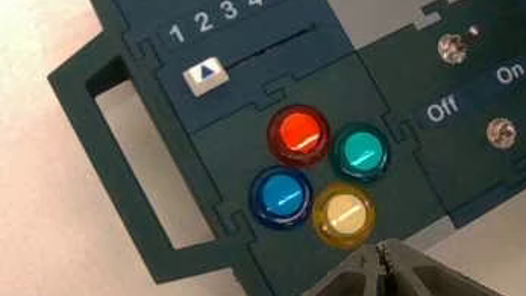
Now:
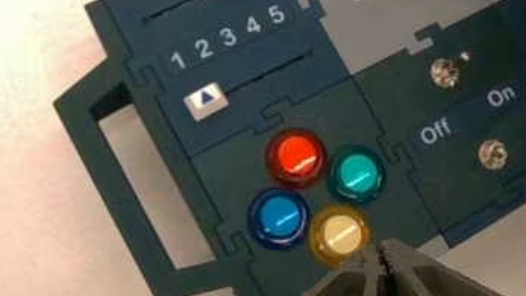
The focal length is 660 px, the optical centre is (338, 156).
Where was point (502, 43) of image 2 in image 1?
[512, 18]
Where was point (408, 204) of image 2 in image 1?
[414, 183]
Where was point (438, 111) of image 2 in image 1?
[446, 88]
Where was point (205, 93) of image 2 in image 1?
[205, 67]
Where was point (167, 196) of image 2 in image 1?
[166, 176]
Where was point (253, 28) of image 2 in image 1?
[255, 0]
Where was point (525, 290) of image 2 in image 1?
out of view
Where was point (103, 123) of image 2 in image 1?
[100, 99]
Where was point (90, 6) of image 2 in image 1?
out of view
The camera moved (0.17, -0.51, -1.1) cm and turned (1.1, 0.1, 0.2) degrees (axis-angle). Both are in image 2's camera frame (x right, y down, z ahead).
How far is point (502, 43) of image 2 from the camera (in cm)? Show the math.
Match in image 1: (512, 18)
Lens distortion: small
Corrected for the turn = (512, 18) rotated by (-1.1, -0.1, -0.2) degrees = (510, 31)
Shift in y = 31 - 43 = -12 px
Pixels from centre = 31 - 156 = -125 px
Depth = (focal length * move down - pixels from centre * move ahead) / shift = (660 * (-0.51) - (-125) * (-1.1)) / (-12) = (-336.6 - 137.5) / (-12) = -474.1 / (-12) = 39.5 cm
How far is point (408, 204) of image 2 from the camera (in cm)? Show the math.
Match in image 1: (414, 183)
Lens distortion: small
Corrected for the turn = (414, 183) rotated by (-1.1, -0.1, -0.2) degrees = (413, 195)
Shift in y = 195 - 204 = -9 px, too small to triangulate
Depth by eye: about 36.1 cm
